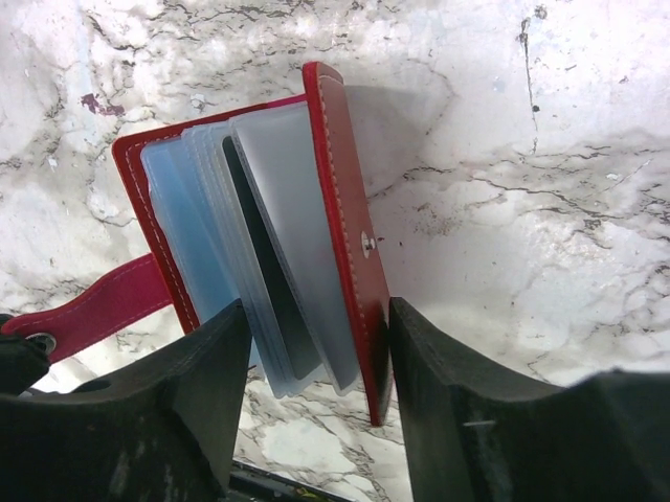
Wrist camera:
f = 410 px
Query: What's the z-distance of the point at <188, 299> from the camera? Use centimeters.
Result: 15.0cm
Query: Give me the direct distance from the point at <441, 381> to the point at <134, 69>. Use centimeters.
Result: 19.0cm
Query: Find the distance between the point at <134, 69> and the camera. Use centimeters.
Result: 18.5cm
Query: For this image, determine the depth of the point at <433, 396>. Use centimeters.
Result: 8.5cm
